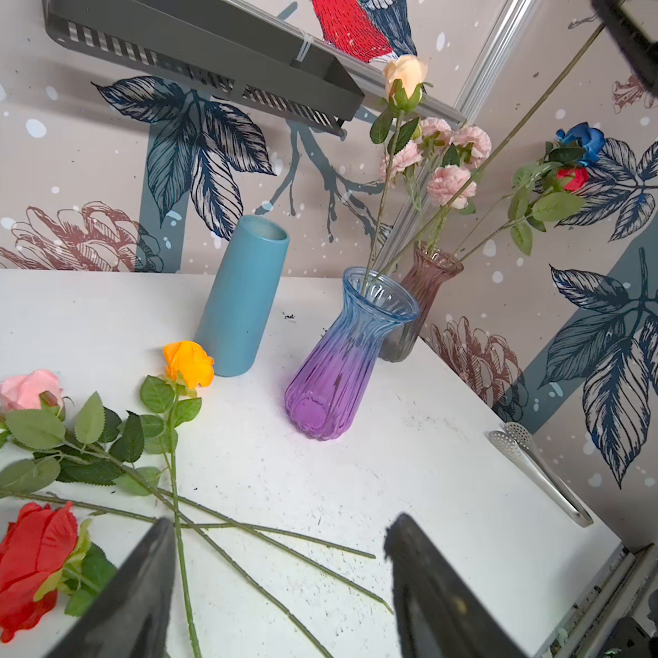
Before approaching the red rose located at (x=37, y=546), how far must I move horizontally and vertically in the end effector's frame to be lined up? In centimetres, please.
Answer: Left by 18.8 centimetres, then down by 18.8 centimetres.
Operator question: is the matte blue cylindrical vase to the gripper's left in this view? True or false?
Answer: True.
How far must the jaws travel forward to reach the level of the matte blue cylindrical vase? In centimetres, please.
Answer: 39.3 centimetres.
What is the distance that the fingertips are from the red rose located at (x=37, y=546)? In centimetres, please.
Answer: 29.3 centimetres.
